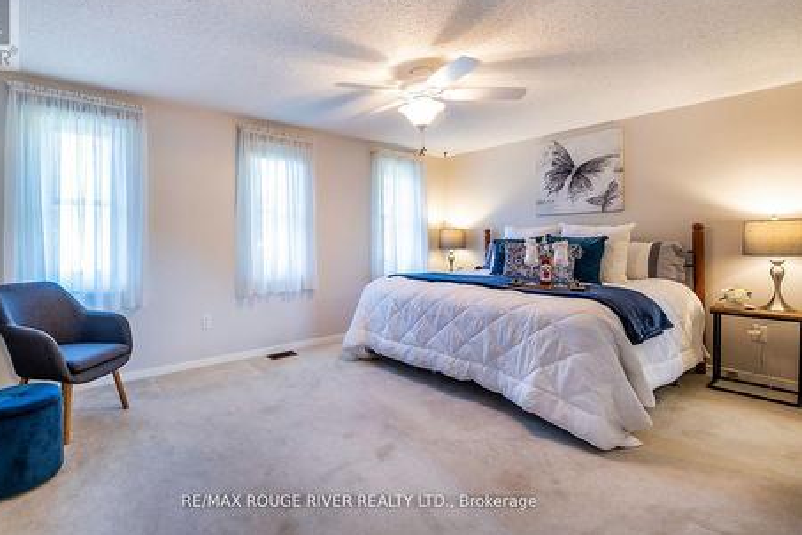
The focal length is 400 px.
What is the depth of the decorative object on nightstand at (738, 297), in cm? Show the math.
Edges: (718, 299), (753, 304)
Physical size ~ 27.2 cm
Apparent size = sqrt((753 - 718)**2 + (304 - 299)**2) = 35 px
Depth = focal length * physical size / apparent size = 400 * 27.2 / 35 = 310.9 cm
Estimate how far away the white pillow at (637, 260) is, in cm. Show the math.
Edges: (640, 241), (638, 279)
Physical size ~ 33.5 cm
Apparent size = sqrt((640 - 638)**2 + (279 - 241)**2) = 38 px
Depth = focal length * physical size / apparent size = 400 * 33.5 / 38 = 352.6 cm
